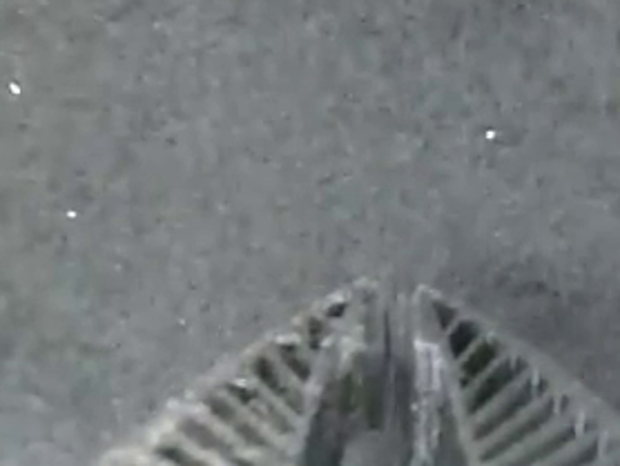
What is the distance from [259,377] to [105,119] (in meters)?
0.051

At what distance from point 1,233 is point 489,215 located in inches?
2.62

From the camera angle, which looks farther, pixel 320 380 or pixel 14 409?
pixel 14 409

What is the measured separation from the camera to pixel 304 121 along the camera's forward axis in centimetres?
14.1

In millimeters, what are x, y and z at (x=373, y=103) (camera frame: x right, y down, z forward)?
(9, -18, 140)

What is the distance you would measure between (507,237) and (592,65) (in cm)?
2.7

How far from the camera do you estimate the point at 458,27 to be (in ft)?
0.456

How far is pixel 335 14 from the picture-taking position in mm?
141

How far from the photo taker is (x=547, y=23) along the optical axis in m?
0.138

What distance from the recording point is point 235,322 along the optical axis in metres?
0.142

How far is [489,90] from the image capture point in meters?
0.138

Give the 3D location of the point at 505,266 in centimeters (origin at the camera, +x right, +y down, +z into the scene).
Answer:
(2.7, 0.5, 13.7)

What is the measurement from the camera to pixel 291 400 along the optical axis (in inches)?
4.26

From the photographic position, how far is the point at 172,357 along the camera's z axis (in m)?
0.143

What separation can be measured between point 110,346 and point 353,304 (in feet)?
0.124

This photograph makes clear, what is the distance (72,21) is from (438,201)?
57 millimetres

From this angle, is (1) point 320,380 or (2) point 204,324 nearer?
(1) point 320,380

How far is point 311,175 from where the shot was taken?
14.1 cm

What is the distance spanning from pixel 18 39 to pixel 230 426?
0.071 meters

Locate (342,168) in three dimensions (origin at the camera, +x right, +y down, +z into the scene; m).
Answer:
(0.004, -0.009, 0.140)
